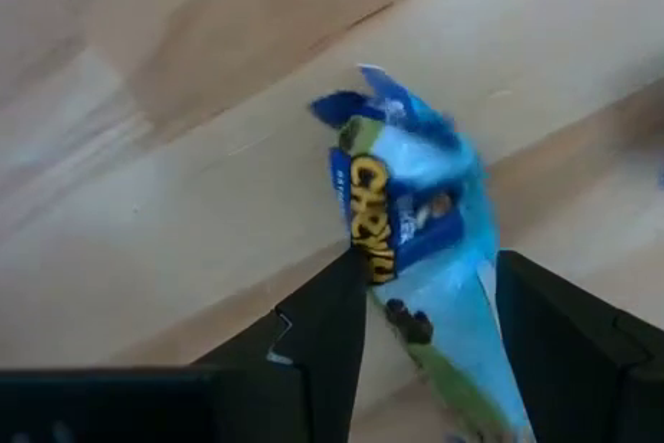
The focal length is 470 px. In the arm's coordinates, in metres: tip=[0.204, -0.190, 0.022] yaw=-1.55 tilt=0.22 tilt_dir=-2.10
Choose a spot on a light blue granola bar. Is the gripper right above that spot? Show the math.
Light blue granola bar: at (414, 213)
Spot straight below the gripper: (428, 262)
Error right in the image: about -0.004 m
Error up in the image: about 0.014 m
Image right, in the arm's axes = (cos(yaw), sin(yaw)) = (cos(-1.55), sin(-1.55)) = (0.021, -1.000)
Image up, in the arm's axes = (-sin(yaw), cos(yaw)) = (1.000, 0.021)
Move = error right * image right + error up * image up = -0.004 * (0.021, -1.000) + 0.014 * (1.000, 0.021) = (0.014, 0.004) m
Goal = tip + move = (0.204, -0.190) + (0.014, 0.004) = (0.218, -0.186) m
Length of the move = sqrt(0.014^2 + 0.004^2) = 0.015 m
Lined up (within 0.02 m)? 0.015 < 0.02, so yes
